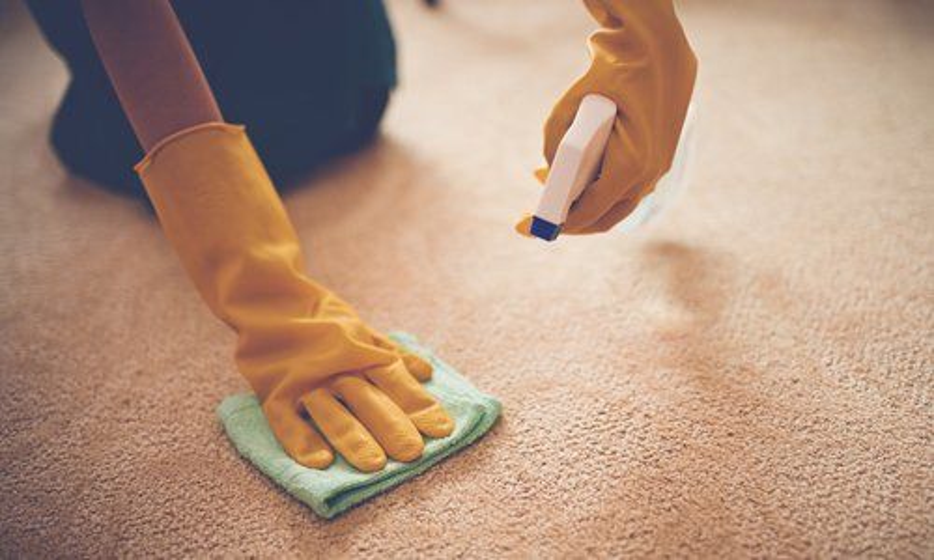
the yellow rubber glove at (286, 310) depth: 24 in
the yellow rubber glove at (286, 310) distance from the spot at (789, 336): 14 in
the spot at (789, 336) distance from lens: 26 in
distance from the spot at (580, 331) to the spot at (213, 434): 11 in
